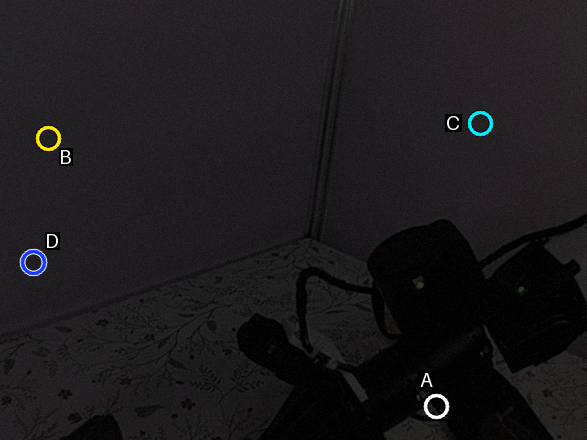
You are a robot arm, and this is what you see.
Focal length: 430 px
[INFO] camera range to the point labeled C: 69 cm
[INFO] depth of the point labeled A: 46 cm
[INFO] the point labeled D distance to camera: 51 cm
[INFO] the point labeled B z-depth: 48 cm
